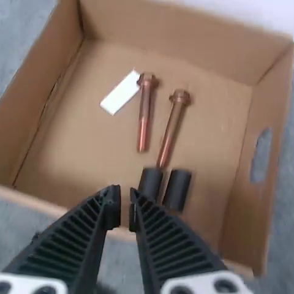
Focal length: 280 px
What distance separates the cardboard box @ (185, 37) from the camera? A rough figure will do. Roughly 25 cm
distance camera point (272, 102)
A rough figure will do. Roughly 23 cm
How far is point (156, 60) from me, looking through this camera? A rough figure will do. Roughly 28 cm
From where this photo was taken, how far away is point (277, 198)? A rough figure will do. Roughly 25 cm
What's the camera depth reading for point (34, 162)? A rough figure will do. Roughly 24 cm
Report the depth value at point (187, 209). A rough figure will do. Roughly 24 cm
What is the depth value of point (252, 142)? A rough figure will do. Roughly 24 cm
distance from camera to point (288, 66)? A rough figure will do. Roughly 22 cm
